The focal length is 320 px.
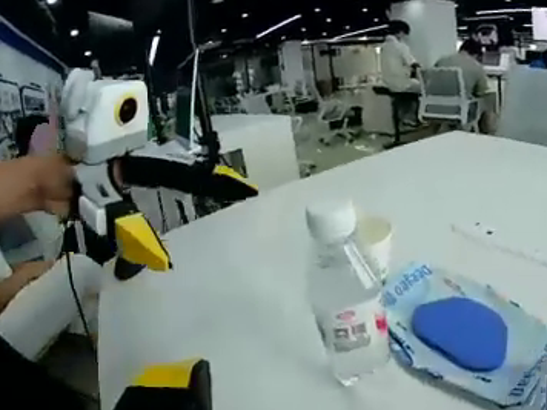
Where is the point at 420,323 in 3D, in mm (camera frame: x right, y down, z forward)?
(146, 124, 294)

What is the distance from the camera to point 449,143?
2.951ft

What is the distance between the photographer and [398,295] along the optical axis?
339mm

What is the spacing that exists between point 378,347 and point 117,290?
19.85 inches

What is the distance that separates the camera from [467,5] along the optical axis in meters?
3.901

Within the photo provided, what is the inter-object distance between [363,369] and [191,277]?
0.358 meters

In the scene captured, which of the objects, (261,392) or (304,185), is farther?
(304,185)

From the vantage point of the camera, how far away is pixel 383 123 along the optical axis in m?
3.577

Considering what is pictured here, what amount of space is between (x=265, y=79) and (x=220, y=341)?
18.250 feet

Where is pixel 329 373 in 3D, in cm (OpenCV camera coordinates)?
(4.8, 16.9, 29.2)

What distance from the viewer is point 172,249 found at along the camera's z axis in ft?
2.145

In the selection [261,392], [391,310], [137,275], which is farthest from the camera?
[137,275]

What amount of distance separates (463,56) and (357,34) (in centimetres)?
319.4

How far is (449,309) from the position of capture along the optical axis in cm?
29.4

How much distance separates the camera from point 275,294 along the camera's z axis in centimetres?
43.9

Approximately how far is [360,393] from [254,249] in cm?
34.5

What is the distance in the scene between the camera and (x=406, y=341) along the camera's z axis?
0.284 meters

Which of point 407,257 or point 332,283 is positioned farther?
point 407,257

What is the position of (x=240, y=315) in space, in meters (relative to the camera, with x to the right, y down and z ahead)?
(-0.049, 0.144, 0.416)

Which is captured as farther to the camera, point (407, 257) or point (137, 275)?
point (137, 275)

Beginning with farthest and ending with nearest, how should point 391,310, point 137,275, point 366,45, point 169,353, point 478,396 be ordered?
point 366,45 → point 137,275 → point 169,353 → point 391,310 → point 478,396

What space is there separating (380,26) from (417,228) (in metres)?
5.460

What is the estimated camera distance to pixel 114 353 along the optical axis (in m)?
0.396
